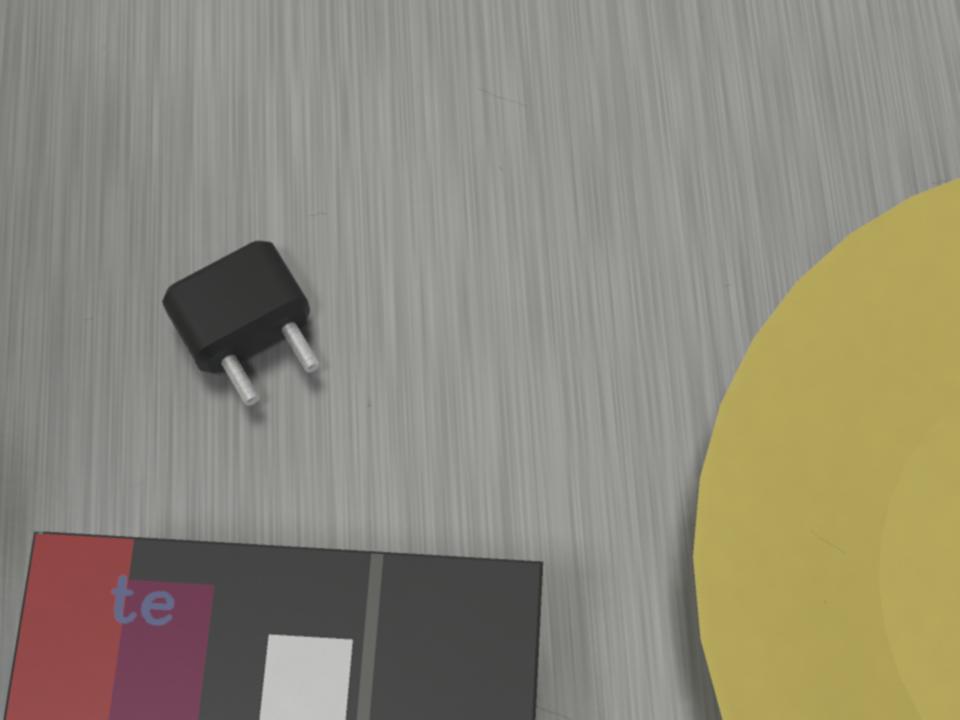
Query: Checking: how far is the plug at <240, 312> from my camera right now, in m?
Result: 0.460 meters
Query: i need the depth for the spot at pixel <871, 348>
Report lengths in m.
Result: 0.461 meters
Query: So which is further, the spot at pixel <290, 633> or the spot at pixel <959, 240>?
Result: the spot at pixel <959, 240>
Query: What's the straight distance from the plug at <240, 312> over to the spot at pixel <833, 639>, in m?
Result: 0.181 meters
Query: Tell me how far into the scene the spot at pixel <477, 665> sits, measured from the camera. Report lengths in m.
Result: 0.371 meters
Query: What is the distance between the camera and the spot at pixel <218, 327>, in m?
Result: 0.458 meters
